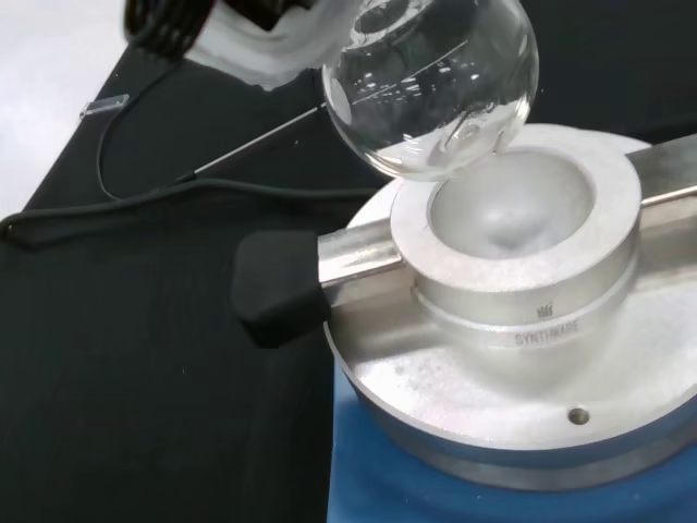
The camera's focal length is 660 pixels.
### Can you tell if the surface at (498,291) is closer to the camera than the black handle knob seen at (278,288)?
Yes.

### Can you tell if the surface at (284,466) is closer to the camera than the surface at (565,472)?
No.

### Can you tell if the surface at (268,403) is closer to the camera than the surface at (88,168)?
Yes.

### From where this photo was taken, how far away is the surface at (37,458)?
Around 35.4cm.

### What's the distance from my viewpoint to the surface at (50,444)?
Around 35.8cm.

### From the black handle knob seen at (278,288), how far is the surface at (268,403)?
Around 13.2cm.

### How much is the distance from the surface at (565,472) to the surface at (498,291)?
Around 5.8cm.

